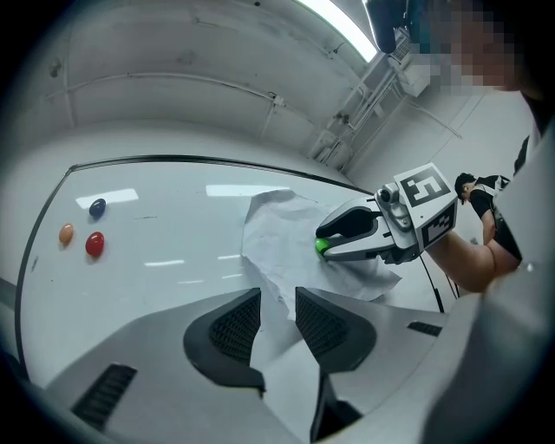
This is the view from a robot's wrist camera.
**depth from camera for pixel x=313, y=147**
About 1749 mm

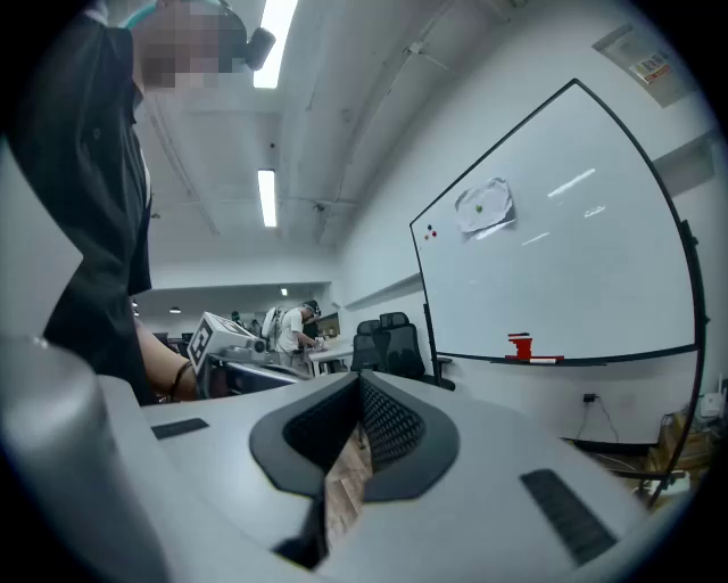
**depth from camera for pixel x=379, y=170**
About 2223 mm

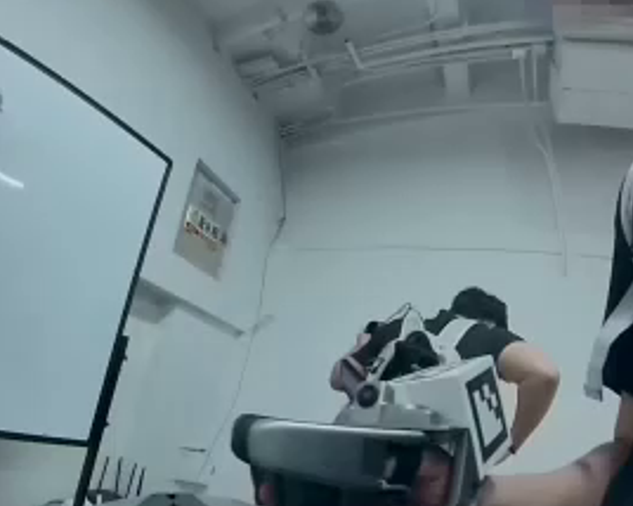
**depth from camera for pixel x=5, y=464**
About 875 mm

